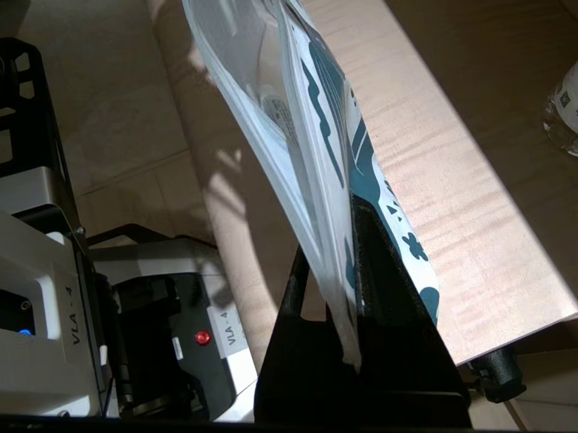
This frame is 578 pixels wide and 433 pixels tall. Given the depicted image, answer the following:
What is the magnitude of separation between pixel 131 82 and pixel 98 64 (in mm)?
162

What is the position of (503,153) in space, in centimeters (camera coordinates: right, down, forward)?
(16.3, -4.8, 28.5)

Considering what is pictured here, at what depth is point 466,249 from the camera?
258mm

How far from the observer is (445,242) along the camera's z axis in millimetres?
261

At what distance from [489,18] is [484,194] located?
0.179m

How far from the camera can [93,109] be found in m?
1.323

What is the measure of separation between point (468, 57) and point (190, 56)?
0.786 feet

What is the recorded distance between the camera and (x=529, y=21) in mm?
336

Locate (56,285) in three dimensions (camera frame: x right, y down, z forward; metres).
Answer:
(-0.221, 0.066, 0.381)

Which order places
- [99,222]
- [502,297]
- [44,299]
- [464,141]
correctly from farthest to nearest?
[99,222] > [44,299] > [464,141] > [502,297]

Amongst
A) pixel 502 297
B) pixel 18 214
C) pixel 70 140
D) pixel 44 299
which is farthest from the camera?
pixel 70 140

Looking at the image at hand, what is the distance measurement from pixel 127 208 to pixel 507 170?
109.0 centimetres

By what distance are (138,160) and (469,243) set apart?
115.0 cm

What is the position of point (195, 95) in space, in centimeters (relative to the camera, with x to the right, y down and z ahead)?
(-7.7, -10.1, 32.7)

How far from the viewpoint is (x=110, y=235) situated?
0.881m

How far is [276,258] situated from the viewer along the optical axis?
267 millimetres

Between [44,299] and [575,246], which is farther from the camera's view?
[44,299]

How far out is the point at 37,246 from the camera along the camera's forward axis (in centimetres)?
37.5

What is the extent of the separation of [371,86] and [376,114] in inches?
1.13

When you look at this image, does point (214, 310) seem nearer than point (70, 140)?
Yes

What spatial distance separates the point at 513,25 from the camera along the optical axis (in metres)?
0.335

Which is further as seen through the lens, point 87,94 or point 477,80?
point 87,94

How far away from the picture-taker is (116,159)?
1.236 meters
